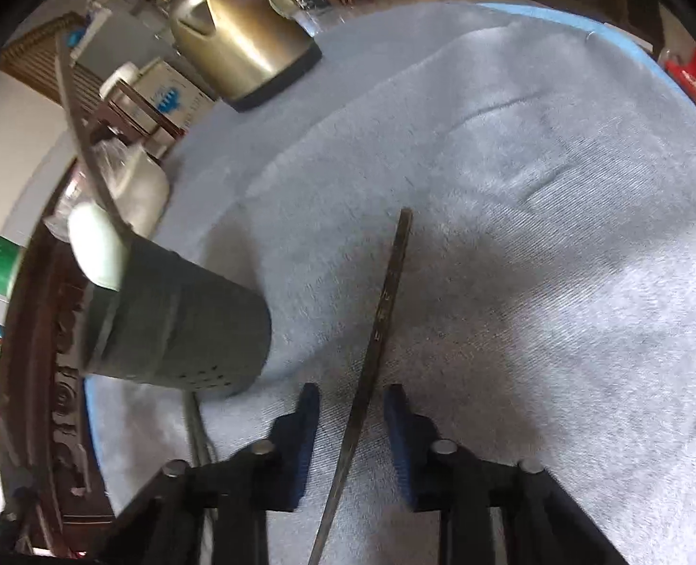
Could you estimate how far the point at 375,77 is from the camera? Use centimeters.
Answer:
23.4 centimeters
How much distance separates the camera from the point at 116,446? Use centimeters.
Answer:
23.6 centimeters
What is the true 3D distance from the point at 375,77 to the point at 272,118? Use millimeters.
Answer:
125 millimeters
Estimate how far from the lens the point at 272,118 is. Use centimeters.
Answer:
29.1 centimeters
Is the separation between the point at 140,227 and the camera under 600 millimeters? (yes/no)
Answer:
yes
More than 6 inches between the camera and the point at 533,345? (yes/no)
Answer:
no
